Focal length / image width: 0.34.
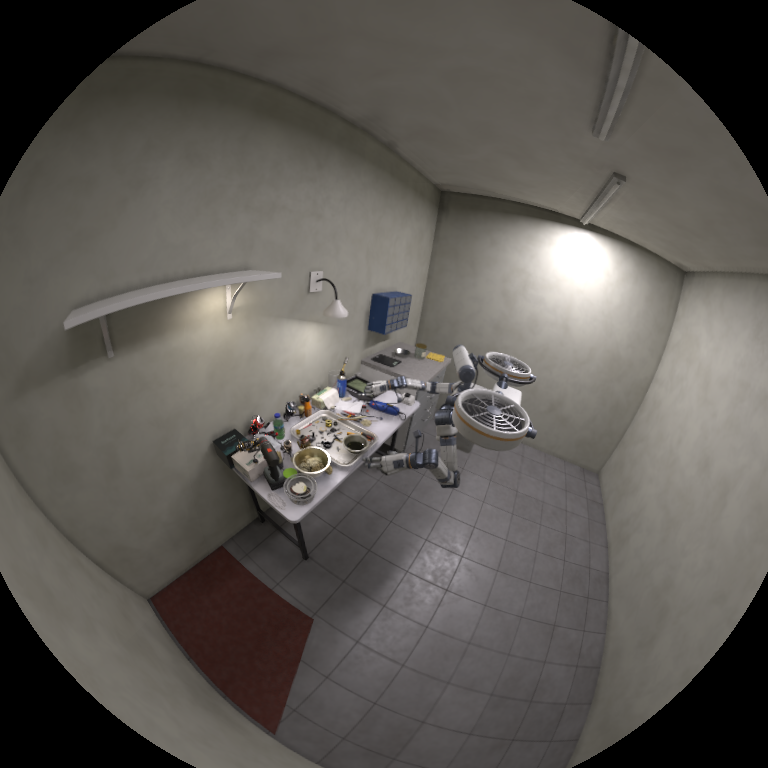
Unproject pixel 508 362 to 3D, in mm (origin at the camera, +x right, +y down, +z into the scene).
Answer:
(703, -121, 1337)

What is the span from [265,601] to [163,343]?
1498mm

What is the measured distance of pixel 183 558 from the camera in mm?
992

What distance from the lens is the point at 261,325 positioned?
1.163 m

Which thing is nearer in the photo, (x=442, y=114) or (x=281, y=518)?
(x=442, y=114)

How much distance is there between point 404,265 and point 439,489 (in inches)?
79.72

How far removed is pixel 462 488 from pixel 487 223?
260.7 cm

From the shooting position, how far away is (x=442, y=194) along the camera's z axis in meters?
2.227

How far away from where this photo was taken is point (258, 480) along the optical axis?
105.6cm

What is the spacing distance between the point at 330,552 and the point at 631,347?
3.269m

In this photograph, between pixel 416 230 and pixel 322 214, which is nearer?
pixel 322 214

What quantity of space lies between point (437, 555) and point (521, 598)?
731 millimetres

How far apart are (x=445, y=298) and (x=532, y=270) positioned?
1.011 metres

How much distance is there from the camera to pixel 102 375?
1.726ft

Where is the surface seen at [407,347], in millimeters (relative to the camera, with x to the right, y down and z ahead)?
(234, -364, 2544)

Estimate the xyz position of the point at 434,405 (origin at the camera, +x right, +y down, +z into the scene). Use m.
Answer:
(0.525, 0.224, 2.638)

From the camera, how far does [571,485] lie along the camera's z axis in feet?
7.087

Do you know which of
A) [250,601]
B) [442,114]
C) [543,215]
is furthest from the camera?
[543,215]

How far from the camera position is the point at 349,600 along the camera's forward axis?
116.6cm

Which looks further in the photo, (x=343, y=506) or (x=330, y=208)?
(x=343, y=506)

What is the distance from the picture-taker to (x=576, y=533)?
5.286ft

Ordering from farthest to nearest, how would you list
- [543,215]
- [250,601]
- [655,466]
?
1. [543,215]
2. [655,466]
3. [250,601]

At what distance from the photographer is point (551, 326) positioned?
7.184 ft
